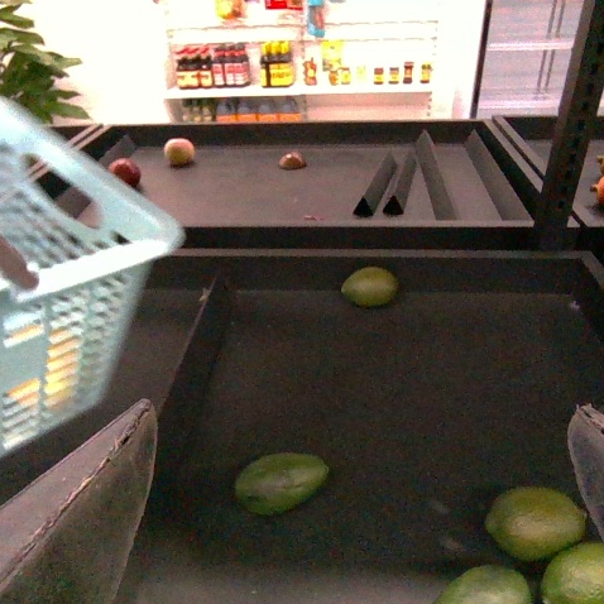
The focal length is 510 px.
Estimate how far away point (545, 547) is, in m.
0.440
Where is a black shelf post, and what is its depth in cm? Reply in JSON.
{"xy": [574, 114], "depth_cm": 74.4}
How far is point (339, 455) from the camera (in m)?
0.591
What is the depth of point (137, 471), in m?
0.089
